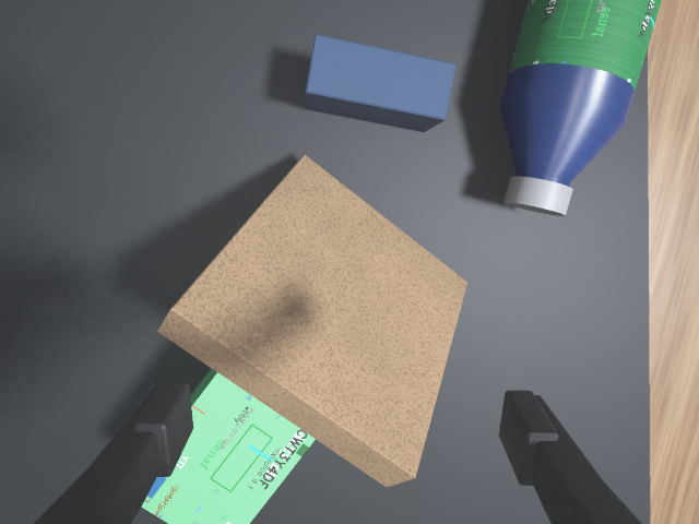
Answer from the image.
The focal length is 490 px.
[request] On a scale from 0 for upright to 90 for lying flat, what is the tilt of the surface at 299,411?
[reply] ~48 degrees
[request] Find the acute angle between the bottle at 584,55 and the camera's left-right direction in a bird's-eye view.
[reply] ~76 degrees
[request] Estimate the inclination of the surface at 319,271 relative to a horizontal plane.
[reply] ~48 degrees
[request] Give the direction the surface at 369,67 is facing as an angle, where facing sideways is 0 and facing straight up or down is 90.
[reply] ~90 degrees
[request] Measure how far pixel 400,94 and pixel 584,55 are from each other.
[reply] ~8.0 centimetres
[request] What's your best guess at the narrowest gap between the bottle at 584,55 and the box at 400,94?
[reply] ~3.0 centimetres
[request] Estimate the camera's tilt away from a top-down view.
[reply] ~9 degrees
